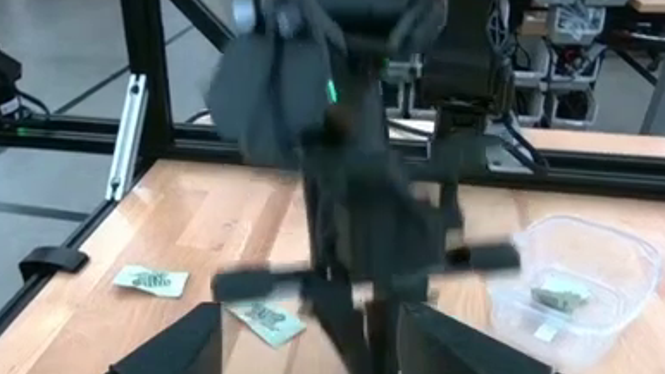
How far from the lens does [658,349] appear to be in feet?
1.425

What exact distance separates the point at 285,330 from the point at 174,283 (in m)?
0.110

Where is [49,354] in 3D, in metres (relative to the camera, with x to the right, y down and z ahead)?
(-0.212, 0.125, 0.385)

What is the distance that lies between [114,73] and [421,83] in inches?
121.11

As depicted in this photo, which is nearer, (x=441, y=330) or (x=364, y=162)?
(x=441, y=330)

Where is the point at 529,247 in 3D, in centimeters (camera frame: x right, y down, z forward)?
(17.6, 5.6, 53.4)

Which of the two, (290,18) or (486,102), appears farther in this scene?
(486,102)

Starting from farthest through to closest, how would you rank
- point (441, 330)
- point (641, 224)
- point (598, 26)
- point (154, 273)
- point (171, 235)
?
point (598, 26)
point (641, 224)
point (171, 235)
point (154, 273)
point (441, 330)

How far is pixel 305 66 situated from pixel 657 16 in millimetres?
2219

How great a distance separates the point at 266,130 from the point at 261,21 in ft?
0.176

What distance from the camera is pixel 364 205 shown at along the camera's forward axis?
0.899 feet

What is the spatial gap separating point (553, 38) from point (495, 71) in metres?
1.636

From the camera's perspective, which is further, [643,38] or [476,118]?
[643,38]

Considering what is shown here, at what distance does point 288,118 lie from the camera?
260 mm

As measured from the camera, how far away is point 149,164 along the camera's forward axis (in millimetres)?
667

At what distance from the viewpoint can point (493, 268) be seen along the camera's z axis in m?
0.338

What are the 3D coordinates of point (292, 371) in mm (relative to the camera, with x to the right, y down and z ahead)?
(-29, 131, 389)

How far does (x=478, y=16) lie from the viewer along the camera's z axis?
0.565m

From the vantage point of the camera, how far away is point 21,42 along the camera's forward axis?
377.7 cm

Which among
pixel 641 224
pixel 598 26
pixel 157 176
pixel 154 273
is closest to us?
pixel 154 273

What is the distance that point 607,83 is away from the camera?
11.619 ft

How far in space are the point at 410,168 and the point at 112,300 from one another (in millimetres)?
358

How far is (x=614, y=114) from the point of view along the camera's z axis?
3064mm
